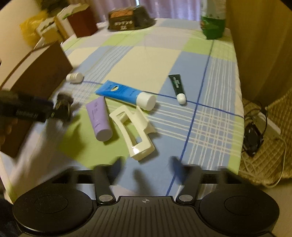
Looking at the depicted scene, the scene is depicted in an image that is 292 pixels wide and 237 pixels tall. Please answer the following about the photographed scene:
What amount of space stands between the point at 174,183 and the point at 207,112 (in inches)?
5.28

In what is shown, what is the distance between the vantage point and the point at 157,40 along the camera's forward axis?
369 millimetres

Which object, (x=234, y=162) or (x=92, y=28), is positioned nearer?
(x=234, y=162)

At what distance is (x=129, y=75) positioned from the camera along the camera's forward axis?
0.989ft

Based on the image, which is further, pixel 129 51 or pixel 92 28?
pixel 92 28

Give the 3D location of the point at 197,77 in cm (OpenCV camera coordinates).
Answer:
(11.2, -10.4, 26.6)

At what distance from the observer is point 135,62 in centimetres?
32.4

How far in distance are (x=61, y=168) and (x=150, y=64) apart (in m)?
0.305

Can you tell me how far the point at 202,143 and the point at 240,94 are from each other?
146 mm

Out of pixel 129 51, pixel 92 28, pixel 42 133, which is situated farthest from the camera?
pixel 92 28

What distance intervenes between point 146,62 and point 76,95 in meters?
0.192

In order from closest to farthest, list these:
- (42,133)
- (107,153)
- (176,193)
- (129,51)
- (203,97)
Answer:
(176,193)
(107,153)
(203,97)
(42,133)
(129,51)

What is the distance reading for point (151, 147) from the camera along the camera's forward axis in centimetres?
18.5

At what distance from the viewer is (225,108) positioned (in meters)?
0.220

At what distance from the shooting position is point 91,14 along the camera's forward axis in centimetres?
43.5

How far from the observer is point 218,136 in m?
0.199

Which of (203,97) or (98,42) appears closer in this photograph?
(203,97)

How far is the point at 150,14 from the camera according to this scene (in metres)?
1.127

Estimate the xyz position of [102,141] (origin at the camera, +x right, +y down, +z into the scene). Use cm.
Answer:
(-7.0, 2.5, 21.6)

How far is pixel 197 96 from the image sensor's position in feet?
0.795

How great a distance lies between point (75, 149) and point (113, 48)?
1.112 feet

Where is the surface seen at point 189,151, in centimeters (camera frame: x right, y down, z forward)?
(6.7, 3.8, 19.7)

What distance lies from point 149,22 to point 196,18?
1010 millimetres
